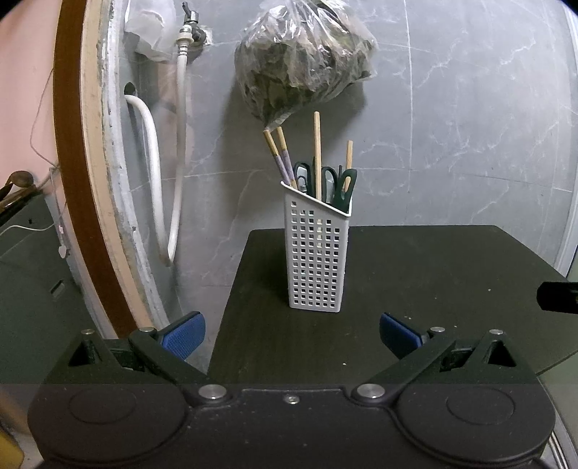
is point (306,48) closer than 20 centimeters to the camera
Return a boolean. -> False
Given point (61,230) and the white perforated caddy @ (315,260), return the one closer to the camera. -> white perforated caddy @ (315,260)
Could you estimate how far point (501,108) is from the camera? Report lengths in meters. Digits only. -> 0.491
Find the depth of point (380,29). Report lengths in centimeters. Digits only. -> 43.5
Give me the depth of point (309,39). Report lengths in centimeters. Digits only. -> 34.4
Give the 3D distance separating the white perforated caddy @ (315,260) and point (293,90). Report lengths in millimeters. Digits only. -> 272
